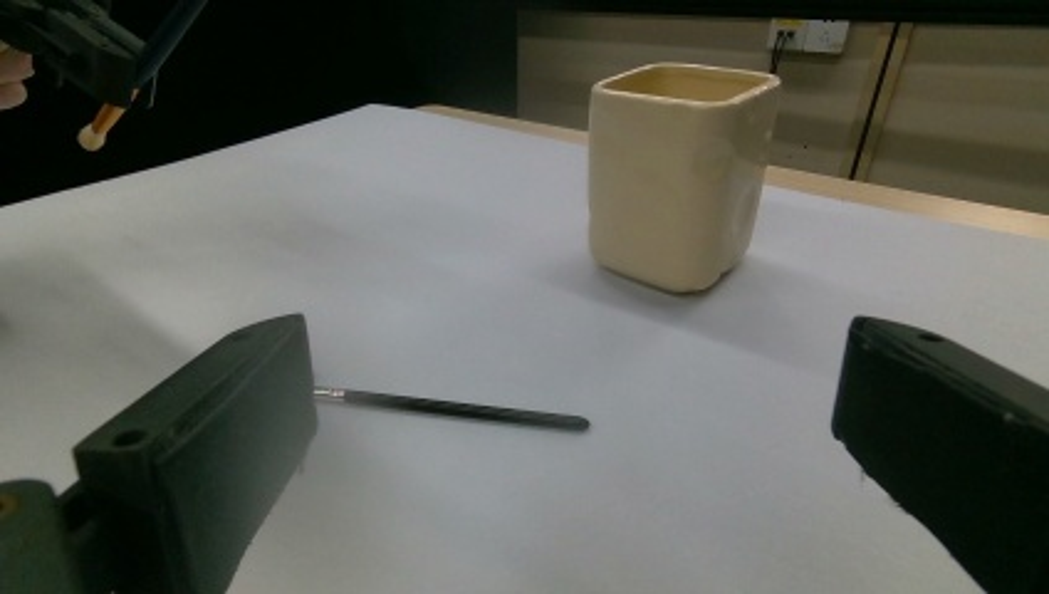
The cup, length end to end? 13.4 centimeters
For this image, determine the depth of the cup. 25.2 centimeters
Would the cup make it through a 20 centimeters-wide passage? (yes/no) Yes
